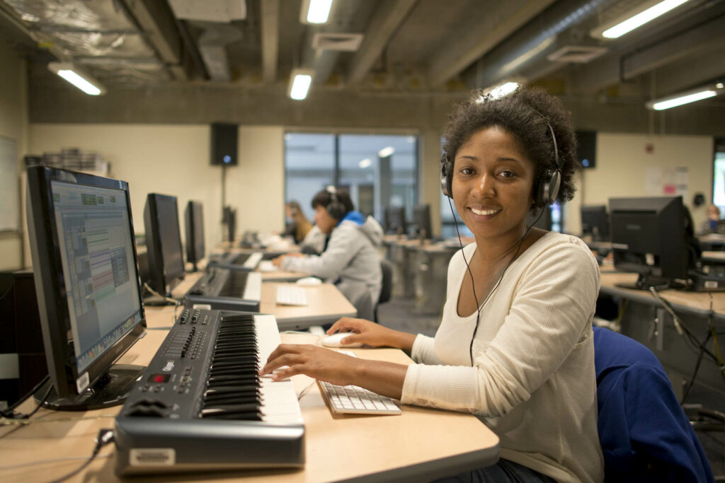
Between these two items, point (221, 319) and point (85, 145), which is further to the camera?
point (85, 145)

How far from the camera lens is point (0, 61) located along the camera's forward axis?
241 inches

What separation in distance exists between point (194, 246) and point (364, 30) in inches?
150

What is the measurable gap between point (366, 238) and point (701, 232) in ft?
22.6

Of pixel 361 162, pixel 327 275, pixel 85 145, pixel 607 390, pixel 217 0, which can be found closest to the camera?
pixel 607 390

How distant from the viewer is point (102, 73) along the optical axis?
637 centimetres

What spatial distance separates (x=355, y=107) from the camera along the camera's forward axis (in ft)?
26.0

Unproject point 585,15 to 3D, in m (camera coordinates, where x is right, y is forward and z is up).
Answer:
(2.13, 4.58, 2.17)

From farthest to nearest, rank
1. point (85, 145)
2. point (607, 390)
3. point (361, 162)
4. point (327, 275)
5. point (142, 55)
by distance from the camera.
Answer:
point (361, 162)
point (85, 145)
point (142, 55)
point (327, 275)
point (607, 390)

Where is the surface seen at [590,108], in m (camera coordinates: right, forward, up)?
(4.01, 8.38, 2.34)

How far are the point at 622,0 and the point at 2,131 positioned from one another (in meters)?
7.29

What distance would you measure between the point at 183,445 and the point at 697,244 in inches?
113

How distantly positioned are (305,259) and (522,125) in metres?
2.40

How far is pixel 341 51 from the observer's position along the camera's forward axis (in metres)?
7.10

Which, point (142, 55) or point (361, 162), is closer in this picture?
point (142, 55)

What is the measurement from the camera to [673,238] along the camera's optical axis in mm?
2496

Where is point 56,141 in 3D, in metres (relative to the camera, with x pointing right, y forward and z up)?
(-4.55, 7.10, 1.48)

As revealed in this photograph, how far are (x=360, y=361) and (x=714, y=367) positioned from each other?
2.23 m

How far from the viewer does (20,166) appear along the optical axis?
661 centimetres

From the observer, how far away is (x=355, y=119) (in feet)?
26.1

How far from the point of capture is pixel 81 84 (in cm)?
564

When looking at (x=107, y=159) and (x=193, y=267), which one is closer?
(x=193, y=267)

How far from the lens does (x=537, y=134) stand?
1.10 meters
